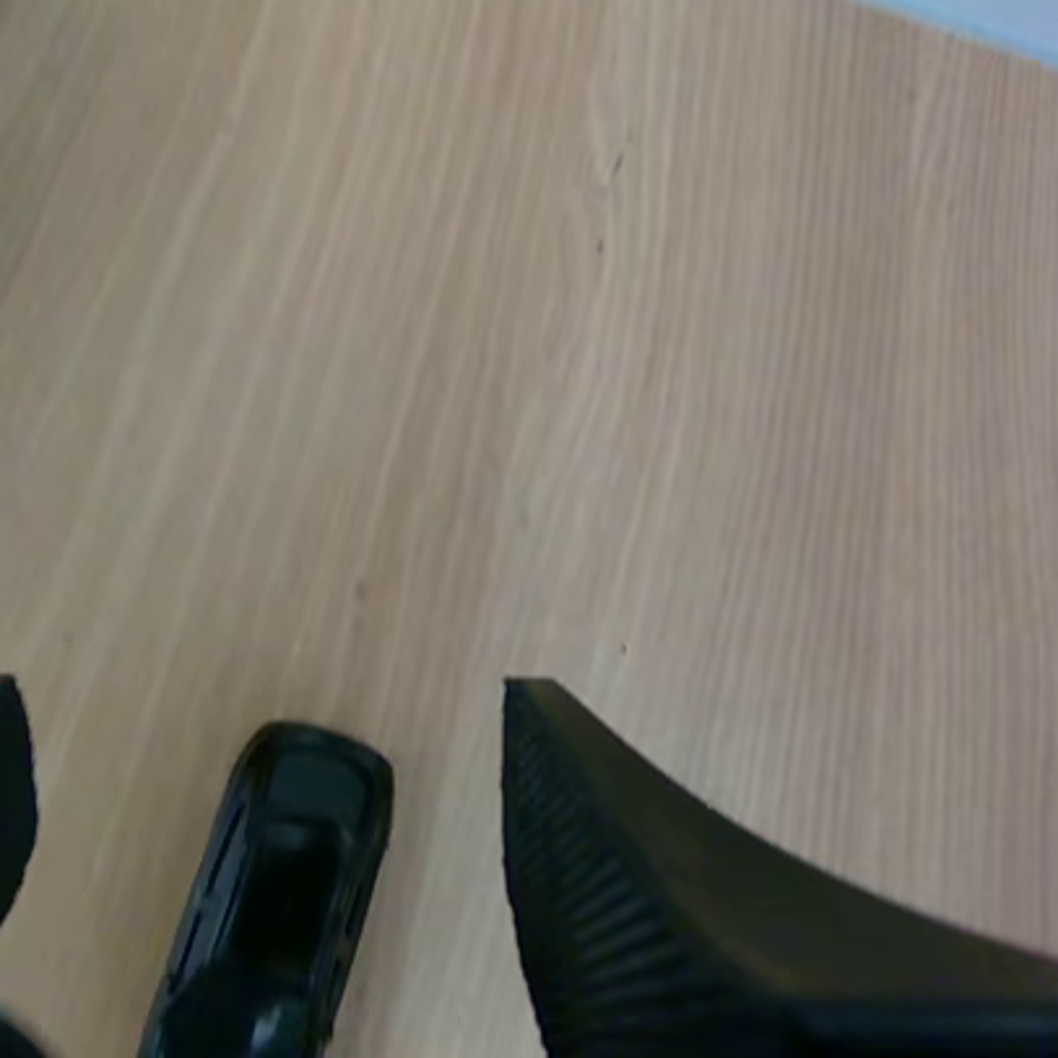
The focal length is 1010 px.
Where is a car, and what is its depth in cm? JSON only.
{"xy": [276, 877], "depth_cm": 15.2}
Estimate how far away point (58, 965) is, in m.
0.165
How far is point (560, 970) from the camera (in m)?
0.094
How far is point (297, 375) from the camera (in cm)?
20.4
